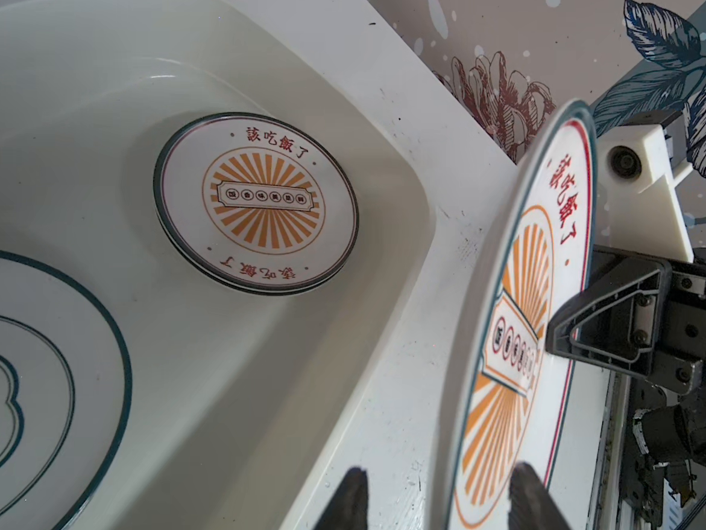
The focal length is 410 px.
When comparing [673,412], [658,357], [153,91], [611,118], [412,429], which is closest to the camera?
[658,357]

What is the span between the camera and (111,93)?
40.5cm

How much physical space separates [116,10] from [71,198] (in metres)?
0.144

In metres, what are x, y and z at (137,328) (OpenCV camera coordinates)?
(-0.153, 0.042, 0.343)

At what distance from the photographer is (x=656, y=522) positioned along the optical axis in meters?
0.451

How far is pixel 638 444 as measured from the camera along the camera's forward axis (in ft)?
1.611

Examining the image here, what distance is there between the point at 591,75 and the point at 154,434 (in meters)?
0.674

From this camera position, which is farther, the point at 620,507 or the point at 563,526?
the point at 620,507

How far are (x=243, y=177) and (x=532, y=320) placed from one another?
33.0 cm

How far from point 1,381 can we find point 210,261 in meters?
0.134

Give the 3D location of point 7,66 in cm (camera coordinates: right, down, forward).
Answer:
(-22.9, -12.8, 33.0)

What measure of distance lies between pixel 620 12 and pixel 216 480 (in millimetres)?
683

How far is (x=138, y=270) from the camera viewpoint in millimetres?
360

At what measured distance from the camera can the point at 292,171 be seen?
44.7 centimetres

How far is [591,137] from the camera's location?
151 millimetres

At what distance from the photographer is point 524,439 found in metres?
0.163

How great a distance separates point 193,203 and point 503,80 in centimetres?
53.7

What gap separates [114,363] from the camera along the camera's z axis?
297mm

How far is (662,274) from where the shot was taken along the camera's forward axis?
7.79 inches

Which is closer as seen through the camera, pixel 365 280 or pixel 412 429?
pixel 412 429

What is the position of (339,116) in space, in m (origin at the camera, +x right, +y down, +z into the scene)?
(-0.010, -0.143, 0.427)

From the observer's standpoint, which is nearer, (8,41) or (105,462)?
(105,462)

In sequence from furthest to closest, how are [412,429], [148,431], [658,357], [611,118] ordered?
[611,118] → [412,429] → [148,431] → [658,357]
